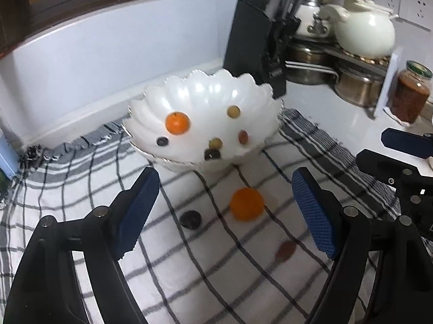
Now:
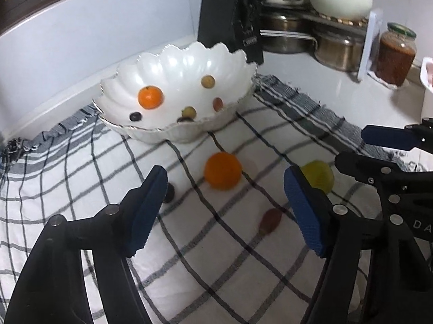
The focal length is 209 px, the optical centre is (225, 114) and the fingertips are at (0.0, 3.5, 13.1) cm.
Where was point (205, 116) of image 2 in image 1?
[231, 148]
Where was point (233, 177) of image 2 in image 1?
[255, 210]
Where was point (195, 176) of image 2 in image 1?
[221, 206]
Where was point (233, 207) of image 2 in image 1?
[253, 237]
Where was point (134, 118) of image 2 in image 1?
[161, 142]
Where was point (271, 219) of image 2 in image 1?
[287, 250]
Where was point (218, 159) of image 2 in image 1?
[243, 193]
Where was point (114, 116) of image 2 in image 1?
[142, 139]
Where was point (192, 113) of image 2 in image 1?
[219, 144]
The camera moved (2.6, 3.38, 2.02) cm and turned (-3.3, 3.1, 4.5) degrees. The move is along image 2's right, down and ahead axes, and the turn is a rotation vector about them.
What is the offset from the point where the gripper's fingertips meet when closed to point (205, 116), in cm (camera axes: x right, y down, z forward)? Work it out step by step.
Same point in image 1: (231, 148)
Lens distortion: small
Without the rotation = (231, 148) rotated by (3.3, -3.1, -4.5) degrees = (222, 136)
Parallax in y = 136 − 116 = 20 px
Pixels from centre = 136 − 114 = 22 px
Depth = (focal length × move down − pixels from centre × move ahead) ÷ parallax = (209 × 3.38 − 22 × 2.02) ÷ 20 = (706.42 − 44.44) ÷ 20 = 661.98 ÷ 20 = 33.1 cm
Right of the camera = (x − centre x) × depth ÷ focal length = (205 − 225) × 33.1 ÷ 209 = -3.2 cm
Down from the camera = (y − centre y) × depth ÷ focal length = (116 − 114) × 33.1 ÷ 209 = 0.3 cm
Offset = (right, down, depth) − fingertips = (-3.2, 0.3, 33.1) − (0.0, 3.5, 13.1) = (-3.2, -3.2, 20.0) cm
Is that point where the fingertips would close? no
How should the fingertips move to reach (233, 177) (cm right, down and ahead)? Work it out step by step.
Same point in image 1: (255, 210)
Lens distortion: too large to triangulate
Estimated depth ≈ 23.2 cm
Right of the camera ≈ 0.9 cm
Down from the camera ≈ 7.3 cm
Offset = (right, down, depth) − fingertips = (0.9, 7.3, 23.2) − (0.0, 3.5, 13.1) = (0.9, 3.8, 10.1) cm
Is that point where the fingertips would close? no
